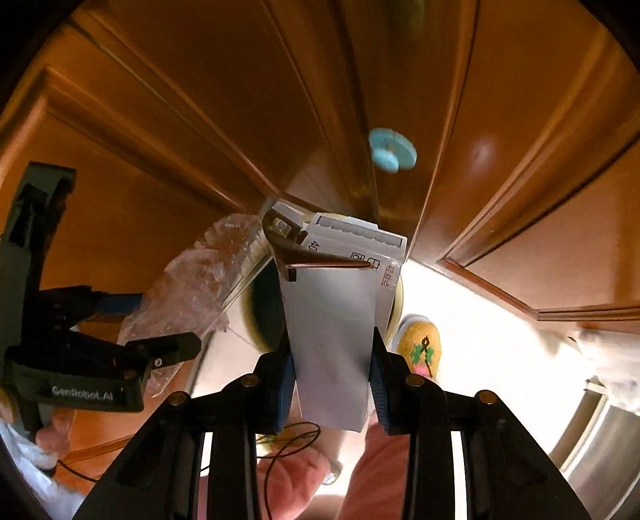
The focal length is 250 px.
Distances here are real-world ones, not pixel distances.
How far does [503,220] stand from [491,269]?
0.17 m

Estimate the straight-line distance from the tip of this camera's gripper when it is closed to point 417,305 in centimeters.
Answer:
42.0

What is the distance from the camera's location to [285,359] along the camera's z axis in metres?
0.10

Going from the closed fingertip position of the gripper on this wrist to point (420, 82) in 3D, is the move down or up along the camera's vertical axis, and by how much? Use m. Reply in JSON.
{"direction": "up", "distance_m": 0.147}

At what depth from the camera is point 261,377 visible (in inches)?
3.27

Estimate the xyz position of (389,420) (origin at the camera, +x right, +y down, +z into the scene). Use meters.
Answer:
(0.019, 0.049, 0.068)

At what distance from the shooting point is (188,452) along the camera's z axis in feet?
0.17

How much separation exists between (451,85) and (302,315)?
0.15 m

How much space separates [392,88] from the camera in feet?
0.40

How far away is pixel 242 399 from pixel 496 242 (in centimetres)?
31.4

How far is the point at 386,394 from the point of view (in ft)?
0.26

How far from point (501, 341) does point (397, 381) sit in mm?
534

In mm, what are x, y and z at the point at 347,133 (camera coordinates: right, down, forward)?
(15, -124, 196)

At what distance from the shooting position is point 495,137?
0.12 m

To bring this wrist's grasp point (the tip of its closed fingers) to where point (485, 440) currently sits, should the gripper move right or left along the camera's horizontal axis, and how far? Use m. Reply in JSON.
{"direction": "right", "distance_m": 0.045}

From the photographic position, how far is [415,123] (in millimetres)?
145

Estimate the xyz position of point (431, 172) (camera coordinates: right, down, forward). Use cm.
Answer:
(9.1, -8.9, 19.7)

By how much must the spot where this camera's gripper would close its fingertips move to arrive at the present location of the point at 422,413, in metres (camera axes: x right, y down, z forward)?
(0.026, 0.005, -0.069)

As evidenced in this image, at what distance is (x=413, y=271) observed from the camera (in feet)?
1.69

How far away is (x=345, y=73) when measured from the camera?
0.12m

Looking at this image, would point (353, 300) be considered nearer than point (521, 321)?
Yes

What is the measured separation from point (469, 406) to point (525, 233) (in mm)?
233

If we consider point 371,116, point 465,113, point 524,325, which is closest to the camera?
point 465,113

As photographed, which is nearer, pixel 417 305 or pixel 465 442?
pixel 465 442

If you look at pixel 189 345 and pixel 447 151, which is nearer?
pixel 189 345

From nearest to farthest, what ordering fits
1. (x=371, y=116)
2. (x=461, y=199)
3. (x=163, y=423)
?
(x=163, y=423), (x=371, y=116), (x=461, y=199)

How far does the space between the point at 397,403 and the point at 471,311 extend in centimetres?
50.0
